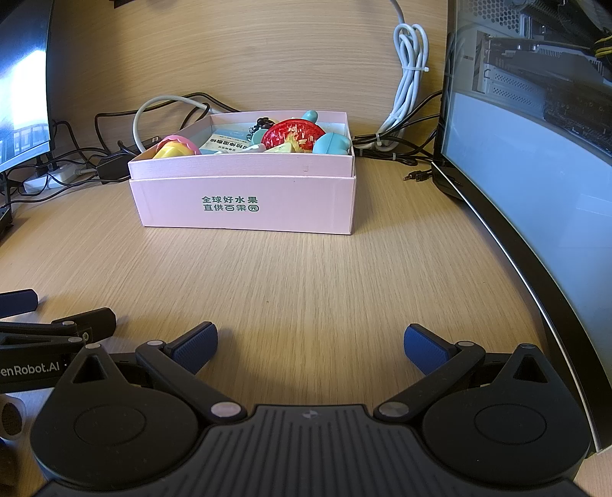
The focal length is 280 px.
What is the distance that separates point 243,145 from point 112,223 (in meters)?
0.171

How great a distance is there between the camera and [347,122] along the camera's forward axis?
1.111 feet

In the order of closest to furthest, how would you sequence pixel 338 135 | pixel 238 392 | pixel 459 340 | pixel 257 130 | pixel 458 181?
pixel 238 392 → pixel 459 340 → pixel 338 135 → pixel 458 181 → pixel 257 130

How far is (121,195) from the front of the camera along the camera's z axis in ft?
1.034

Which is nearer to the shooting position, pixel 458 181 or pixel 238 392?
pixel 238 392

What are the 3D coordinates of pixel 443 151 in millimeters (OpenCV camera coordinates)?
(163, -130, 305)

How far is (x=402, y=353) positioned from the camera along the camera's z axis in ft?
0.485

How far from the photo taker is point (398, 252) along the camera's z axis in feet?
0.719

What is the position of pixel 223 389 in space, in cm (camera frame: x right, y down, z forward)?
(-4.3, 6.6, 13.1)

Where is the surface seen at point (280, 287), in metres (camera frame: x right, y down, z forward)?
(-0.018, 0.019, 0.189)

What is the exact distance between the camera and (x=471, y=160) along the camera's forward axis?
0.245 metres

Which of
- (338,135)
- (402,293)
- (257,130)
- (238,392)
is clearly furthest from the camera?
(257,130)

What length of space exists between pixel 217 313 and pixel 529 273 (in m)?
0.209

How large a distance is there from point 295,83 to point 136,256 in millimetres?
309

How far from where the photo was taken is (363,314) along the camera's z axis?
0.171 metres

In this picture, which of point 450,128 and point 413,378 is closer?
point 413,378

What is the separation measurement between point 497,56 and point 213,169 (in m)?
0.270

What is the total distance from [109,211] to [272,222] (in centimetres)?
21.8

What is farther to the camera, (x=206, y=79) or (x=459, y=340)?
(x=206, y=79)

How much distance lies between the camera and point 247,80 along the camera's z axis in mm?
350

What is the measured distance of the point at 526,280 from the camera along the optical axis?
0.156 m

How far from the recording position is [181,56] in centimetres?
32.0

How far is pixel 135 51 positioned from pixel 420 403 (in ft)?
1.756
